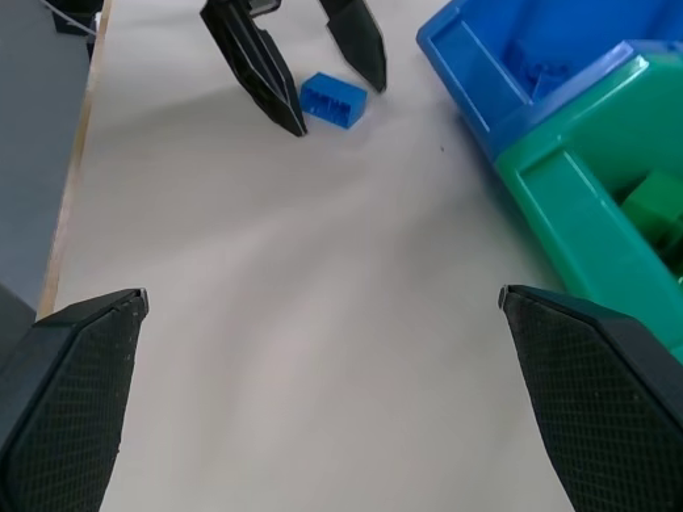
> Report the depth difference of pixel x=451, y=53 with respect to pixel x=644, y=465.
around 21.3 cm
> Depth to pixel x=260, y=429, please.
around 15.8 cm
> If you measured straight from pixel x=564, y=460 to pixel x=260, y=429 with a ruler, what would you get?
around 9.9 cm
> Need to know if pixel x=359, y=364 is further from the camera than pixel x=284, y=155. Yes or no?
no
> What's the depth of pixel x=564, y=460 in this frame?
around 8.2 cm
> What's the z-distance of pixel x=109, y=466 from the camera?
around 7.8 cm
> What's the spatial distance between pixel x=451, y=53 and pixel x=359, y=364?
around 18.1 cm
